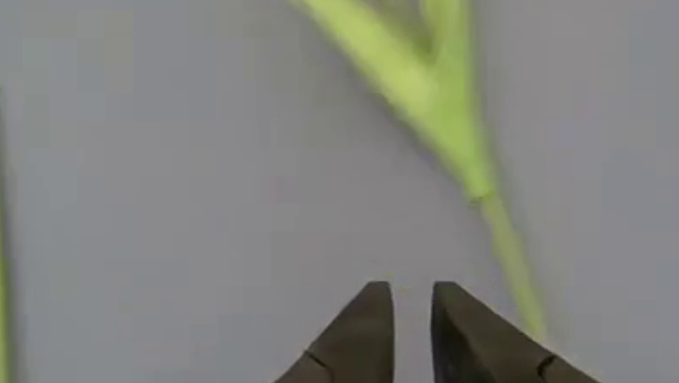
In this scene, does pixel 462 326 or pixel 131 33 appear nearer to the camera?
pixel 462 326

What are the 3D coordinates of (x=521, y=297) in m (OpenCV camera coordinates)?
(0.063, 0.037, 0.189)

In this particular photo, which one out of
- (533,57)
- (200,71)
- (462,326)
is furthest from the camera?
(200,71)

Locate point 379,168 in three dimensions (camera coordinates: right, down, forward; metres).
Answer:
(0.015, -0.008, 0.208)

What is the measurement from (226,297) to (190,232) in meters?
0.03

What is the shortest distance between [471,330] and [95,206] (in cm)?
19.4

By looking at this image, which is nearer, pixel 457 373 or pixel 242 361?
pixel 457 373

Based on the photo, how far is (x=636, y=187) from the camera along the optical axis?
0.19 metres

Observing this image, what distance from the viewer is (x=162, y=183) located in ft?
0.75

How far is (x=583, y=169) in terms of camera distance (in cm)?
19.1

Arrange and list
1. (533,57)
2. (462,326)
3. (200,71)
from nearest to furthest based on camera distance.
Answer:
(462,326)
(533,57)
(200,71)

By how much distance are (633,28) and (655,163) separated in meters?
0.05

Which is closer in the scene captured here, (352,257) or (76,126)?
(352,257)

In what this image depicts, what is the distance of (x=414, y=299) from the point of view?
0.648ft

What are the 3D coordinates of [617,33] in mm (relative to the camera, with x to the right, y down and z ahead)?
(99, -56, 195)

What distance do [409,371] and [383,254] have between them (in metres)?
0.04

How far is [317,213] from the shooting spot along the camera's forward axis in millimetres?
211

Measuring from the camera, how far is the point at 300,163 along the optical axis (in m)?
0.21

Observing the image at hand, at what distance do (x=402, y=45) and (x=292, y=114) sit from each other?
0.05 metres

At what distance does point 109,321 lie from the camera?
22.3 centimetres

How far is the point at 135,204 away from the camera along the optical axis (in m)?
0.23

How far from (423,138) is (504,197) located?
0.04 meters

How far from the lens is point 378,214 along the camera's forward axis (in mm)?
205
